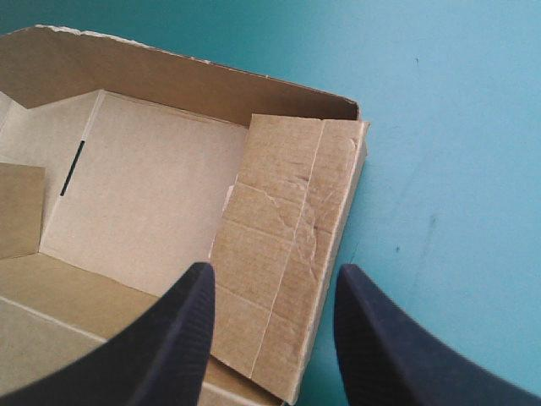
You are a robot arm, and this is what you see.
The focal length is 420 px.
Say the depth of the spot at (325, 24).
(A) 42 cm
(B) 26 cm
A
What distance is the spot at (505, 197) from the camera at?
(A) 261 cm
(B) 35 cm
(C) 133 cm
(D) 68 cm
B
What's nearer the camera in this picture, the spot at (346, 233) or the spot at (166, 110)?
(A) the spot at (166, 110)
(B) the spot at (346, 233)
B
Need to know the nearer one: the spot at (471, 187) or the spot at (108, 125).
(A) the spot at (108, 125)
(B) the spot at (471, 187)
B
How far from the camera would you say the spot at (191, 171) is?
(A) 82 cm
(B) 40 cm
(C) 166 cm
B
